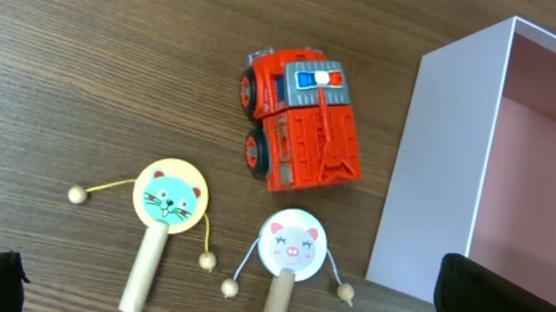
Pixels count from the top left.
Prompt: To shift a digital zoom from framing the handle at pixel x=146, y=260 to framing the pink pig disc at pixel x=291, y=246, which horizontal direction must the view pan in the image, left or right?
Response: right

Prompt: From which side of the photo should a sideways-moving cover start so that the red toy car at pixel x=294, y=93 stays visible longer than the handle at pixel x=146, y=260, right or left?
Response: left

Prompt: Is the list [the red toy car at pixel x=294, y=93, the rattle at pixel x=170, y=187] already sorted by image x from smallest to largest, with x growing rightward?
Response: no

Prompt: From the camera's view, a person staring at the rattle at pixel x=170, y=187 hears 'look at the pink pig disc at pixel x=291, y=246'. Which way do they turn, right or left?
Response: right

